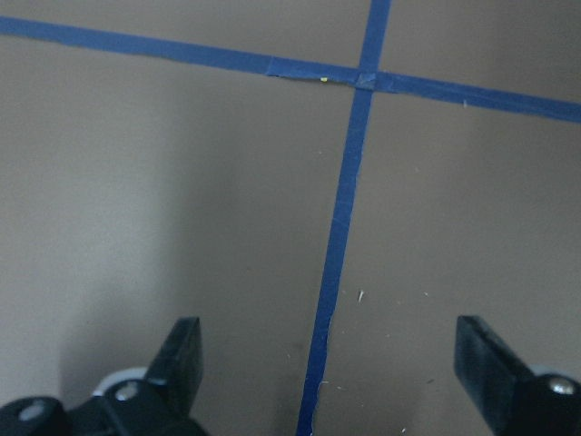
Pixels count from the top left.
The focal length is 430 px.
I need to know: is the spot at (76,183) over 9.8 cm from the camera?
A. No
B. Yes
B

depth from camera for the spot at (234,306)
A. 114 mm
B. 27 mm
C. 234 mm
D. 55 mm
C

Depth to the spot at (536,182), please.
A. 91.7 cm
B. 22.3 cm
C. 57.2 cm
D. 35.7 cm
B

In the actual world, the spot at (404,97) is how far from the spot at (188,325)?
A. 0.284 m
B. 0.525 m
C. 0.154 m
C

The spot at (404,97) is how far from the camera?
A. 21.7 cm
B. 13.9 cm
A

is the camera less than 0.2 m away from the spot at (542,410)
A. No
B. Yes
B

